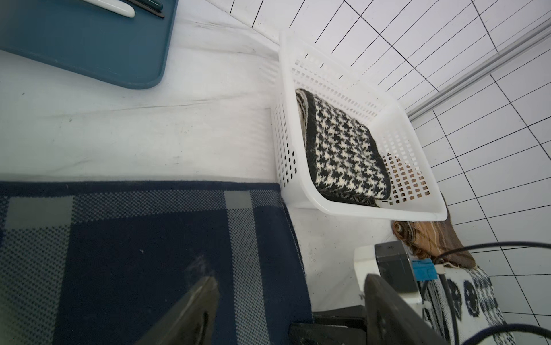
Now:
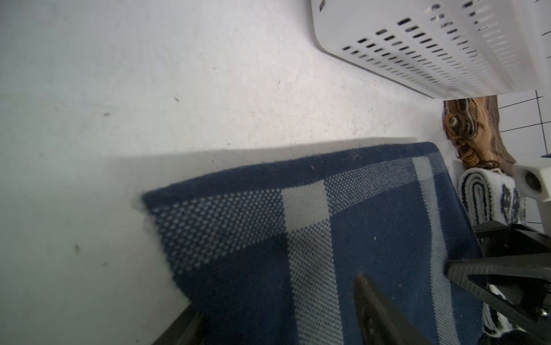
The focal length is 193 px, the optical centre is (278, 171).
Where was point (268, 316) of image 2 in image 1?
out of view
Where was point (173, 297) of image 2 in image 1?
out of view
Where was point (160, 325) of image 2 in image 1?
out of view
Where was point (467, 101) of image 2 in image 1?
hidden
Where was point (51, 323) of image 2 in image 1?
out of view
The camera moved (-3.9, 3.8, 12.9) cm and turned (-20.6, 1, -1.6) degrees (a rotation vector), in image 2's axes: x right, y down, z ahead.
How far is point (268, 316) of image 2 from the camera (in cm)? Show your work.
Match in image 1: out of view, so can't triangulate
Estimated depth ≈ 9.1 cm
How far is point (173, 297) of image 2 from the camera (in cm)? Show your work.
Match in image 1: out of view, so can't triangulate
Estimated depth ≈ 8.3 cm
